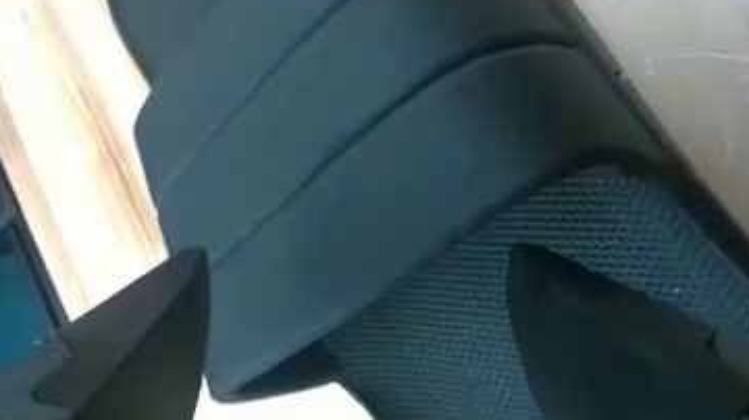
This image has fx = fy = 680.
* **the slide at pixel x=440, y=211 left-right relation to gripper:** right
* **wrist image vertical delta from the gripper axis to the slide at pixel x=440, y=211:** up by 0.010 m
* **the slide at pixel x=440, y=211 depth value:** 0.107 m
